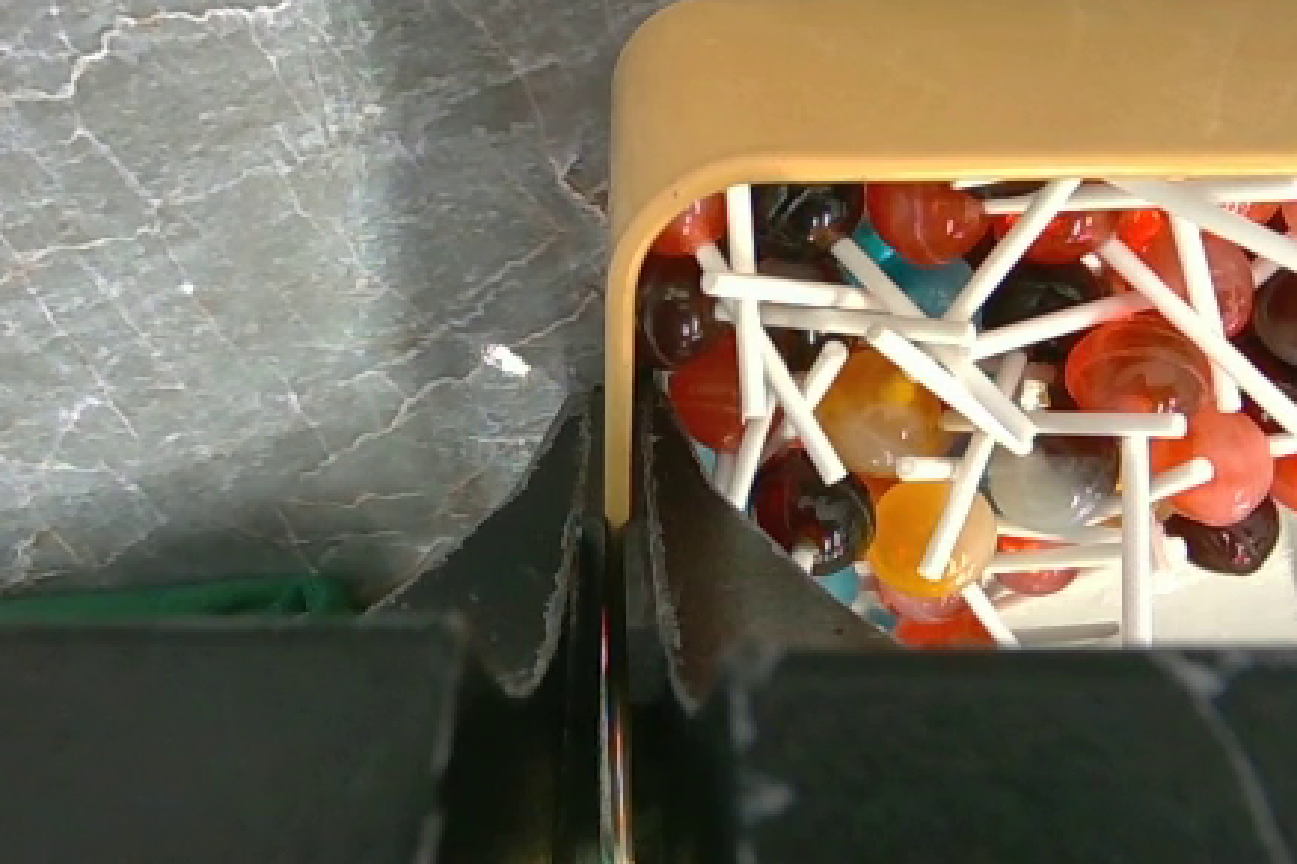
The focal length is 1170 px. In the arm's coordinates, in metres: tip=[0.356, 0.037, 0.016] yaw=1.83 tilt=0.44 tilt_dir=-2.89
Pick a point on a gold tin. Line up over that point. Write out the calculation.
Gold tin: pixel (1093, 48)
Spot straight below the gripper: (622, 395)
Offset right in the picture ≈ 0.047 m
Offset up in the picture ≈ 0.052 m
Picture right, in the arm's axes = (cos(yaw), sin(yaw)) = (cos(1.83), sin(1.83)) = (-0.256, 0.967)
Picture up, in the arm's axes = (-sin(yaw), cos(yaw)) = (-0.967, -0.256)
Move = offset right × picture right + offset up × picture up = 0.047 × (-0.256, 0.967) + 0.052 × (-0.967, -0.256) = (-0.062, 0.032) m
New position = tip + move = (0.356, 0.037) + (-0.062, 0.032) = (0.294, 0.069) m
Distance to move = √((-0.062)² + 0.032²) = 0.070 m
Lined up to begin with (within 0.02 m)? 0.070 ≥ 0.02, so no
